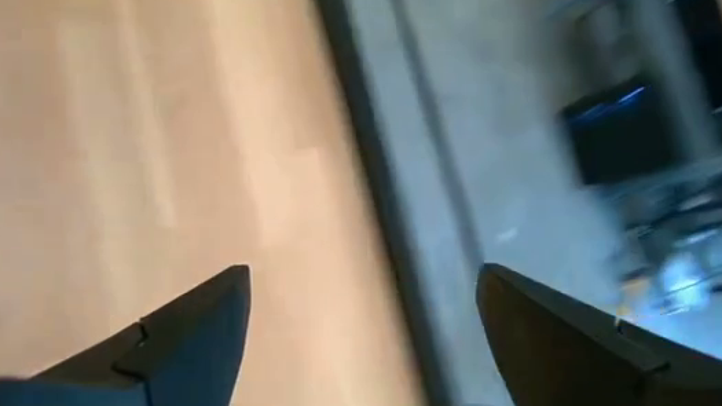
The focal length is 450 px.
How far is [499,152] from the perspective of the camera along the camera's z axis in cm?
206.6

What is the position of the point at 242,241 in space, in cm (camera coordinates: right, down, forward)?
(-7.5, 2.4, 27.7)

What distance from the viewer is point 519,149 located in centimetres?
217.6

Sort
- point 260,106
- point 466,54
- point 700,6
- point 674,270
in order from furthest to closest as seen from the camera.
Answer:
point 674,270 → point 700,6 → point 466,54 → point 260,106

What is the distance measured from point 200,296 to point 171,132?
208 millimetres

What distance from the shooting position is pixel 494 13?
7.641ft

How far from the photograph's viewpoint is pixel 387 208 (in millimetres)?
348

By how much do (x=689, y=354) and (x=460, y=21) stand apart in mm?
2253

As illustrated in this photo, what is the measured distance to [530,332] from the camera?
3.38 inches

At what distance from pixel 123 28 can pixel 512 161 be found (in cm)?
202.8

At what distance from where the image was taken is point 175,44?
279 mm

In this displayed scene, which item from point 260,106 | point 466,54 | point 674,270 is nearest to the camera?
point 260,106

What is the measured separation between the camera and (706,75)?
89.53 inches

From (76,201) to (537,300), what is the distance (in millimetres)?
227

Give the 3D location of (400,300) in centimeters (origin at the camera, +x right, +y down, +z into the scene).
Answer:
(3.0, 7.5, 34.7)

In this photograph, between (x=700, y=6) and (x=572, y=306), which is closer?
(x=572, y=306)

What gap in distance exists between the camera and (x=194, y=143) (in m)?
0.272

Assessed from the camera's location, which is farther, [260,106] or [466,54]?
[466,54]

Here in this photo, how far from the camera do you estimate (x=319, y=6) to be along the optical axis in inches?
14.59

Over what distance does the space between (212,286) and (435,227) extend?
1.588 m

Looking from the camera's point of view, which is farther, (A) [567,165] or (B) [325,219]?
(A) [567,165]

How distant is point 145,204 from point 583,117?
2.588 m

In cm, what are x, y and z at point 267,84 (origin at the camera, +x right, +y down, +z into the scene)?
(-6.8, -8.5, 31.9)
